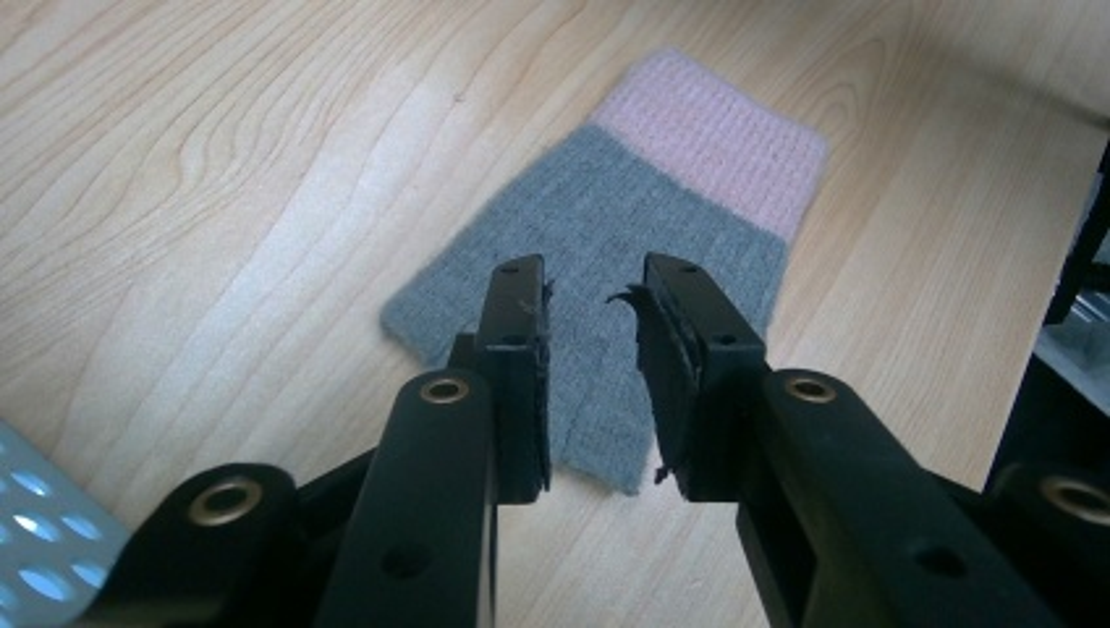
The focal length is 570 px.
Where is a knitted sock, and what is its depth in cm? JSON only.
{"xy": [684, 176], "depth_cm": 21.4}
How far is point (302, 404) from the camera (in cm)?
16.4
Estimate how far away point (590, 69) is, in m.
0.225
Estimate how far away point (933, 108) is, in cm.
25.8
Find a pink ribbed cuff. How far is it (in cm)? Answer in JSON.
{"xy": [723, 145], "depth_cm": 22.5}
